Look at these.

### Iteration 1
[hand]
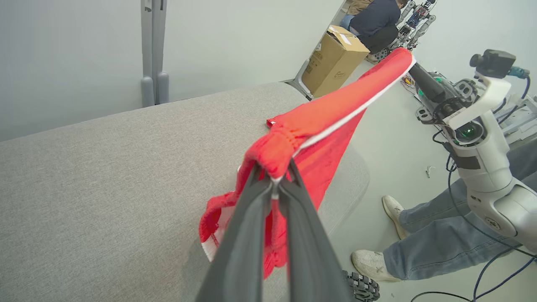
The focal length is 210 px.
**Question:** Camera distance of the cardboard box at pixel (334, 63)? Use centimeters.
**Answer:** about 119.3 centimeters

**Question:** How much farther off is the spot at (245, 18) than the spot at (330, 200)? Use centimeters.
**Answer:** about 24.9 centimeters

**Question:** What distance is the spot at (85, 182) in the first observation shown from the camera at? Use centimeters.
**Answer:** about 31.1 centimeters

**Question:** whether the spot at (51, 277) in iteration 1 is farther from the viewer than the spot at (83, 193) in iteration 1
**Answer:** no


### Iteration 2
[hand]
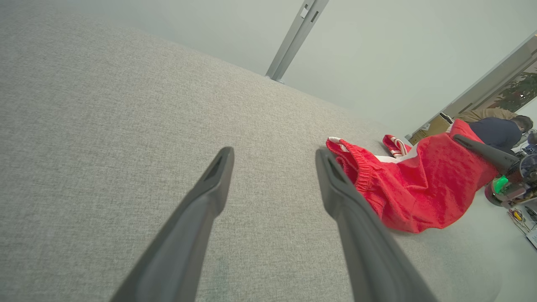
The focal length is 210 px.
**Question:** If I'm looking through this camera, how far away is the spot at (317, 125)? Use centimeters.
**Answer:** about 36.9 centimeters

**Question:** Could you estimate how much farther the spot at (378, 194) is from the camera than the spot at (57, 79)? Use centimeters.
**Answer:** about 7.8 centimeters


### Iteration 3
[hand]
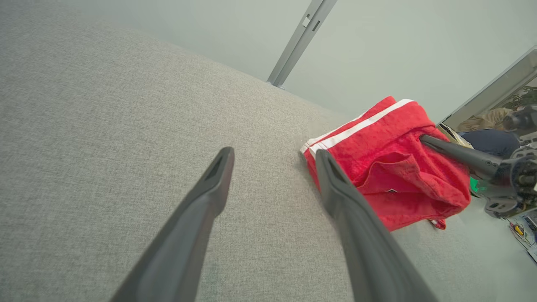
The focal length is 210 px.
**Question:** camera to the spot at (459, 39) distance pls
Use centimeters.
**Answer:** about 72.7 centimeters

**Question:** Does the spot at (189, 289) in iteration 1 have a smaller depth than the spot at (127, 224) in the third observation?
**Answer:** no


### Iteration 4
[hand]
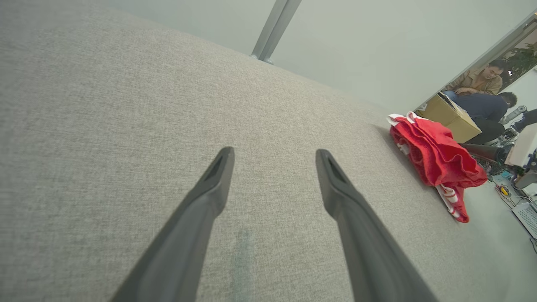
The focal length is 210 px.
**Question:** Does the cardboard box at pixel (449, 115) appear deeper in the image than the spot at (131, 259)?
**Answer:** yes

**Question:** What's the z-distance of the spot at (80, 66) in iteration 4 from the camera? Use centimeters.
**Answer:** about 15.9 centimeters

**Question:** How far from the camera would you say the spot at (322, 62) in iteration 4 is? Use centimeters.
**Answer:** about 73.5 centimeters

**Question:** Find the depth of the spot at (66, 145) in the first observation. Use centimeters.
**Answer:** about 33.1 centimeters

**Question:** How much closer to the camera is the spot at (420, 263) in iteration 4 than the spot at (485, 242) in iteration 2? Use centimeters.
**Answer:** 21.4 centimeters

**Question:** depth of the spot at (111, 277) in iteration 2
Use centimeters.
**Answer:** about 12.1 centimeters

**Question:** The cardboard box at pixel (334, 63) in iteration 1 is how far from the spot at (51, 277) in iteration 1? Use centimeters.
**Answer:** about 132.7 centimeters

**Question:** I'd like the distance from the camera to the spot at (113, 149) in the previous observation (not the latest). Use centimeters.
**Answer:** about 17.4 centimeters

